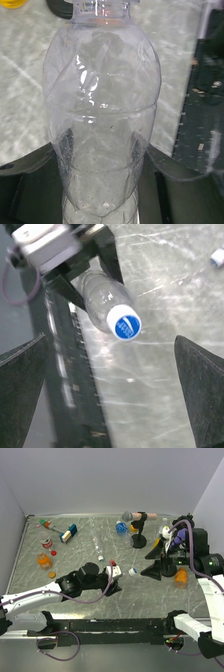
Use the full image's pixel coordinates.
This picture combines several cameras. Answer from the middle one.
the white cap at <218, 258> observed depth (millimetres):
470
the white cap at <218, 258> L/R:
right
